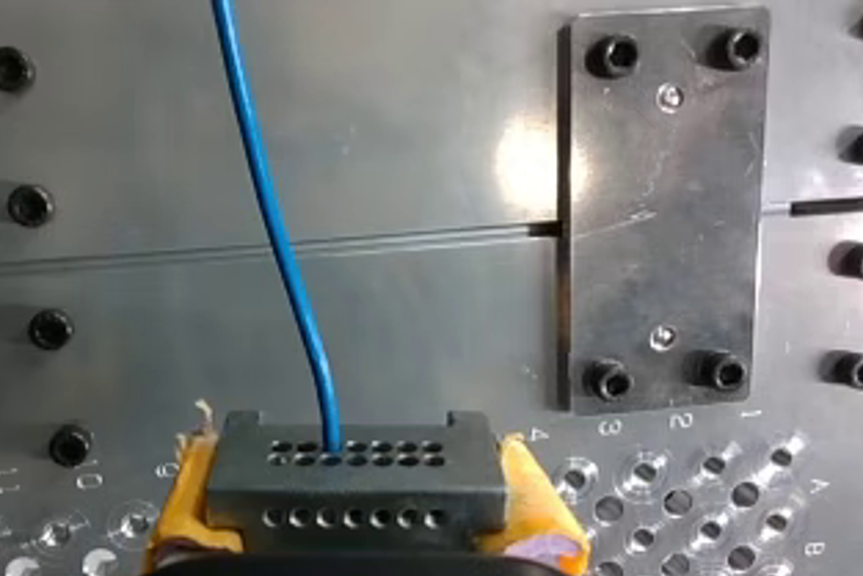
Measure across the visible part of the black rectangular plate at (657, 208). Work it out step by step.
Real span ≈ 5.1 cm
Edges: (558, 209), (759, 212)
Apparent span = sqrt((759 - 558)^2 + (212 - 209)^2) = 201 px
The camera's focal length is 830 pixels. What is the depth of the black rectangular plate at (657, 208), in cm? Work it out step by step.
Distance from the camera = focal length * real span / apparent span = 830 * 5.1 / 201 = 21.1 cm
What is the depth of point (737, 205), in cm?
21.1
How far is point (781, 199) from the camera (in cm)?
21.7
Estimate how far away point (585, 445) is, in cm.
22.8
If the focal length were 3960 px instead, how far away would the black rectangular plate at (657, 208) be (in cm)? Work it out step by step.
Distance from the camera = focal length * real span / apparent span = 3960 * 5.1 / 201 = 100.5 cm
